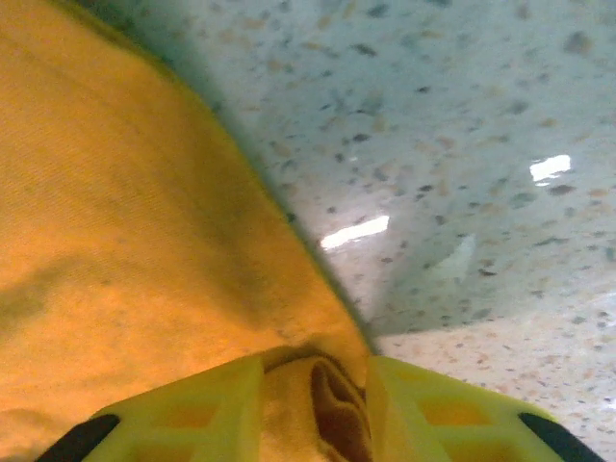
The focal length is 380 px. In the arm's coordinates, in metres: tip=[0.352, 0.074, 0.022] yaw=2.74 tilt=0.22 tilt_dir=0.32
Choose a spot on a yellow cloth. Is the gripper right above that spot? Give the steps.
Yellow cloth: at (155, 269)
Spot straight below the gripper: (317, 360)
Gap right in the picture: about -0.040 m
Gap up in the picture: about 0.024 m
Picture right, in the arm's axes = (cos(yaw), sin(yaw)) = (cos(2.74), sin(2.74)) = (-0.920, 0.391)
Picture up, in the arm's axes = (-sin(yaw), cos(yaw)) = (-0.391, -0.920)
Move = gap right * picture right + gap up * picture up = -0.040 * (-0.920, 0.391) + 0.024 * (-0.391, -0.920) = (0.027, -0.038) m
Target = tip + move = (0.352, 0.074) + (0.027, -0.038) = (0.379, 0.036) m
Length of the move = sqrt(0.027^2 + (-0.038)^2) = 0.047 m
Lined up (within 0.02 m)? 0.047 >= 0.02, so no
